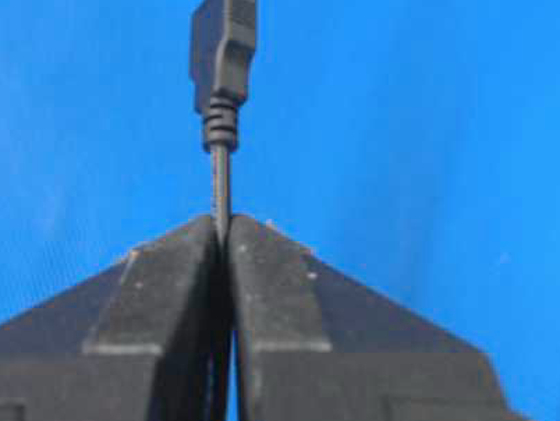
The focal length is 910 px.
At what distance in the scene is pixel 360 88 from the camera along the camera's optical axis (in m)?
0.261

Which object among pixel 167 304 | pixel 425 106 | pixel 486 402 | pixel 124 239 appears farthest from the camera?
pixel 425 106

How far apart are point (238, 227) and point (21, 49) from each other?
14.2cm

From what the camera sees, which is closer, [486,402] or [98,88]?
[486,402]

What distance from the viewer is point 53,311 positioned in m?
0.096

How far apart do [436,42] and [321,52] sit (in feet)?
0.114

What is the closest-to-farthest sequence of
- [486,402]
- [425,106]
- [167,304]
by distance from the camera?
[486,402]
[167,304]
[425,106]

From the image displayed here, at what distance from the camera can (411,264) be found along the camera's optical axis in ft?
0.786

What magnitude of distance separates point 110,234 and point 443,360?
0.167m

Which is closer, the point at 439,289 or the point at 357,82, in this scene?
the point at 439,289

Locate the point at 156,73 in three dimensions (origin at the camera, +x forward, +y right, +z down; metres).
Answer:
(0.260, -0.036, -0.040)

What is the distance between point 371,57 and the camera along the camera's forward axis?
0.873ft

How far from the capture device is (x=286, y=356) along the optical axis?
8.0 cm

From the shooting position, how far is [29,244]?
23.4 centimetres

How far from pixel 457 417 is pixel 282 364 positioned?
0.015m

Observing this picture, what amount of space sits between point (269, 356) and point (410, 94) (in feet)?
0.628

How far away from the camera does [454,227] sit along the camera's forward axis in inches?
9.65

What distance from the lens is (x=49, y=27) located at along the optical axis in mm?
264

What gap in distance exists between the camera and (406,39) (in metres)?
0.270

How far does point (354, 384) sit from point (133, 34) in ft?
0.675

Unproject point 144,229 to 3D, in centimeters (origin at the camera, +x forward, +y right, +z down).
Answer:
(23.8, -3.6, 0.5)

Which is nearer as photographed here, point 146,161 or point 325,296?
point 325,296

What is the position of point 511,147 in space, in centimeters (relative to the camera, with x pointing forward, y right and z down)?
(25.8, 6.5, -1.8)
